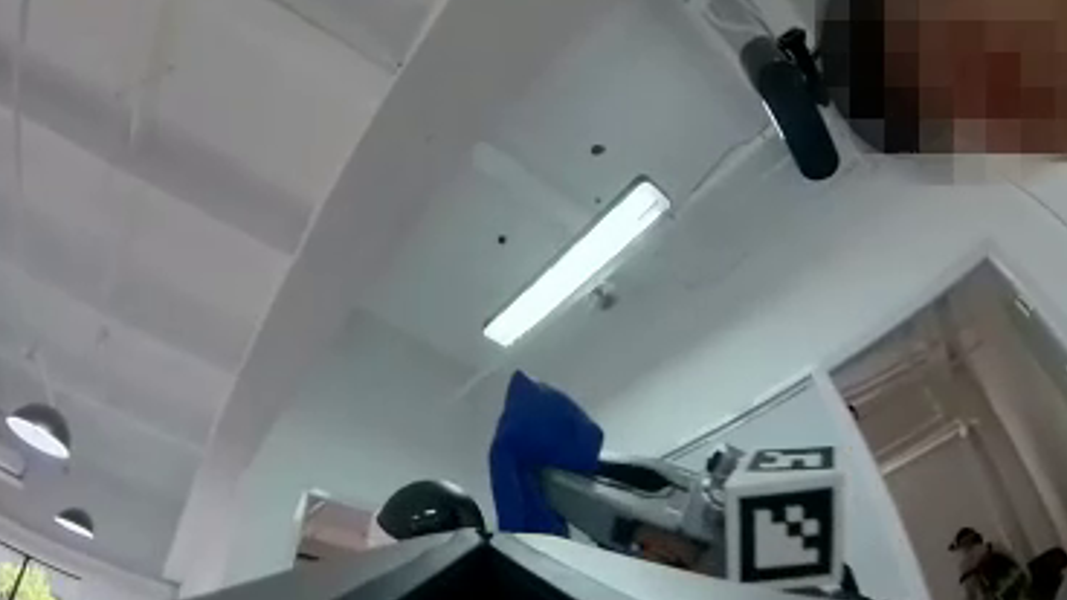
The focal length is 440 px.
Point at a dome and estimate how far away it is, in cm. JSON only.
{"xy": [430, 511], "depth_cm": 21.6}
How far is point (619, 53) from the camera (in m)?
2.04
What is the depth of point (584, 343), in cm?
346.3
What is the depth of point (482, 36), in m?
0.71
